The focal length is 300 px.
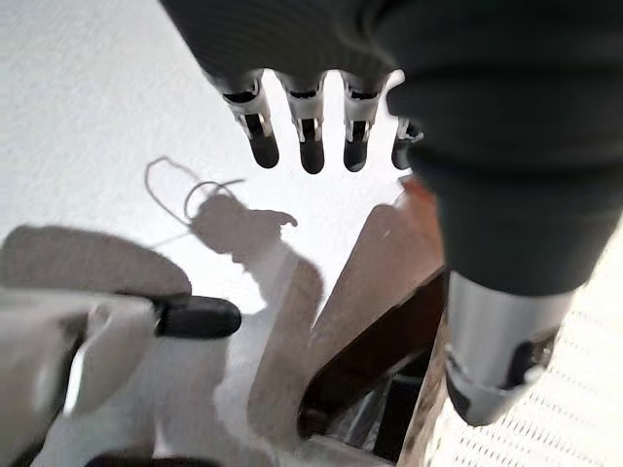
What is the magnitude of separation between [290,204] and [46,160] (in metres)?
0.379

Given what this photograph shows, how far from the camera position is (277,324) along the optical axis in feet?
1.788

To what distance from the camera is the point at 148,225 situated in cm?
49.5

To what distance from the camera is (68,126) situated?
0.472m

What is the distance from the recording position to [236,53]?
0.254 feet

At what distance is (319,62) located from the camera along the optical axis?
0.078m

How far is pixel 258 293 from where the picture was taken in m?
0.538

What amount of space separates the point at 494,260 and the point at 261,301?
505mm

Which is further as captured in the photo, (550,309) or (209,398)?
(209,398)

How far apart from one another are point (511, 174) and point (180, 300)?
508mm

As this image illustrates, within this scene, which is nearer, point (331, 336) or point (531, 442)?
point (531, 442)

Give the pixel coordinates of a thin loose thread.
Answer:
(184,190)

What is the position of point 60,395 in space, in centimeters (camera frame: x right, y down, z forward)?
(-19.3, 10.9, 22.8)

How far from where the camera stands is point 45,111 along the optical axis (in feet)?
1.525

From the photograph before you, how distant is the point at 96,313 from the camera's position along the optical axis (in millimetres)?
267

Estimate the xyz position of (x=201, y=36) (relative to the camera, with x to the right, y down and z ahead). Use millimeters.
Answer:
(-27, -50, 71)

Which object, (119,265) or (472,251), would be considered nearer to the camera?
(472,251)

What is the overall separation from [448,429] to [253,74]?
0.209 meters
